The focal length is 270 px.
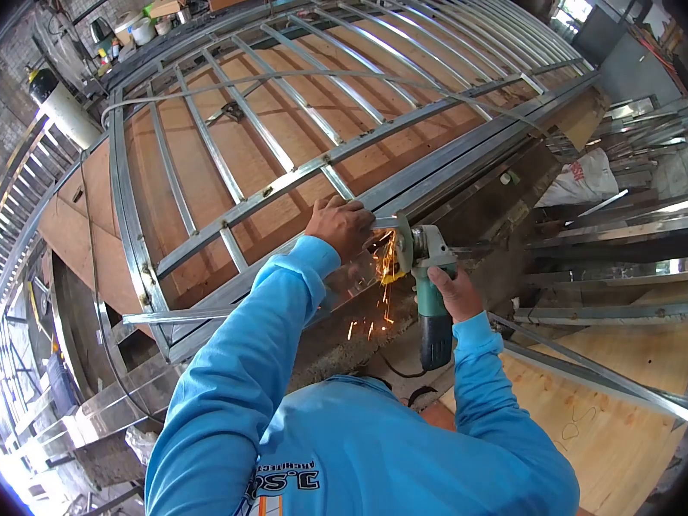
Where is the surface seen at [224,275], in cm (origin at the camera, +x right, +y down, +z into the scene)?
(-26.3, 3.9, 54.1)

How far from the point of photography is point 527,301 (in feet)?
4.114

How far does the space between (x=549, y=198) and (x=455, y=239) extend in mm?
1261

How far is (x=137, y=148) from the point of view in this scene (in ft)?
1.953

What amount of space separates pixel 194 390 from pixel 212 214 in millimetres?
441

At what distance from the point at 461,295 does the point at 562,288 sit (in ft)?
4.114

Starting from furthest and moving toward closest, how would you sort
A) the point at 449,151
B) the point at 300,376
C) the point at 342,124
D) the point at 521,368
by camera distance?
the point at 521,368 → the point at 342,124 → the point at 300,376 → the point at 449,151

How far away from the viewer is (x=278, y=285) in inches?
12.80

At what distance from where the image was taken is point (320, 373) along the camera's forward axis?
0.568 meters

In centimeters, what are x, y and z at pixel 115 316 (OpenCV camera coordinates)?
(-61.6, 16.7, 50.2)

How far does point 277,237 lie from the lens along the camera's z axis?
572mm

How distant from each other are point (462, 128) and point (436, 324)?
22.52 inches

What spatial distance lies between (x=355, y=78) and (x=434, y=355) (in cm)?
78.6

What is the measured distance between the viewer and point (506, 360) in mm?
1074

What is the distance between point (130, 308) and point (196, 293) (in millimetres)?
233

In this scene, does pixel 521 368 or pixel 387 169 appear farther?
pixel 521 368

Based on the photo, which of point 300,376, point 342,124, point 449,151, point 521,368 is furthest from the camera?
point 521,368

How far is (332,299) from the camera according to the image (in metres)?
0.618

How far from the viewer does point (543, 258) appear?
1300mm

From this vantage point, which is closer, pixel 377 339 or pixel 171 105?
pixel 377 339

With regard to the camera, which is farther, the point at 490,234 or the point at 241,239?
the point at 490,234

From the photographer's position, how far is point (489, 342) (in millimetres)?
371

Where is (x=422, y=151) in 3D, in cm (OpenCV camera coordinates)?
(20.5, -27.6, 63.1)
